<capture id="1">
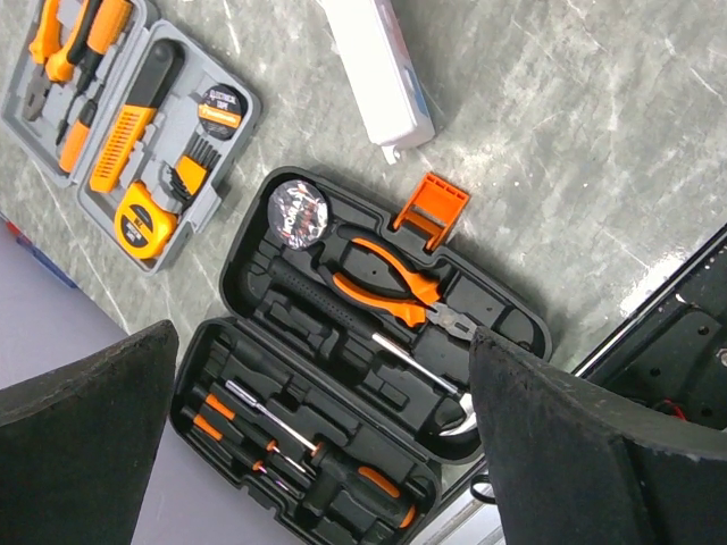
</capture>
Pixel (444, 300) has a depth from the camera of 37 cm.
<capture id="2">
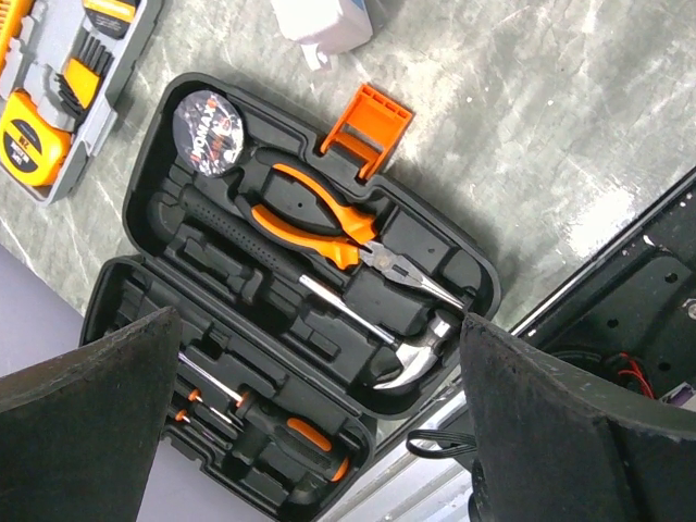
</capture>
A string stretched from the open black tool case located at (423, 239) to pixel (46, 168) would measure 29 cm.
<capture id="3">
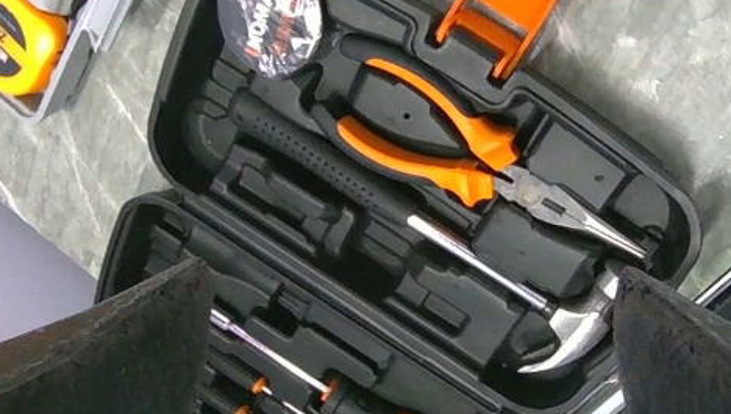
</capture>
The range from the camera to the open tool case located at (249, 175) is 36 cm.
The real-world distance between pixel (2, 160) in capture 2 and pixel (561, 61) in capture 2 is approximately 41 cm.
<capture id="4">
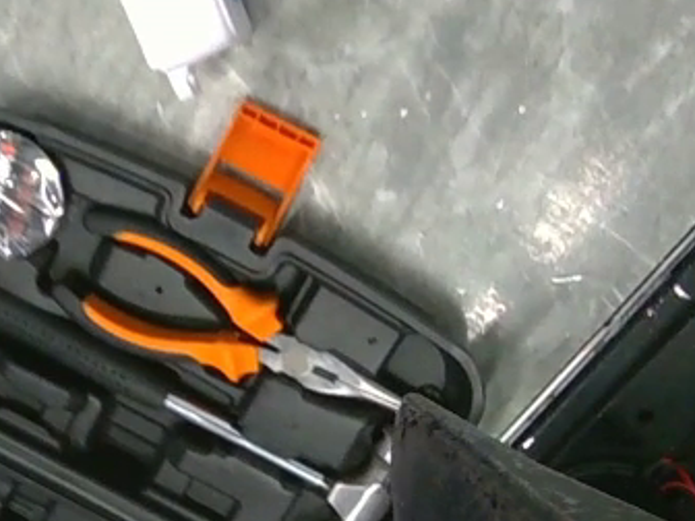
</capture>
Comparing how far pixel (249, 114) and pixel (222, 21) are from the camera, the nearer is pixel (222, 21).
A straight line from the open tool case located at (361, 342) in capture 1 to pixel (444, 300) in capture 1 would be 8 cm long.
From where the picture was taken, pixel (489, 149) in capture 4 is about 37 cm away.
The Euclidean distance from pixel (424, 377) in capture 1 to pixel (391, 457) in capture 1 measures 8 cm.
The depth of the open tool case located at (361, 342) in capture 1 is 41 cm.
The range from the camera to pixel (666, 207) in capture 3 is 29 cm.
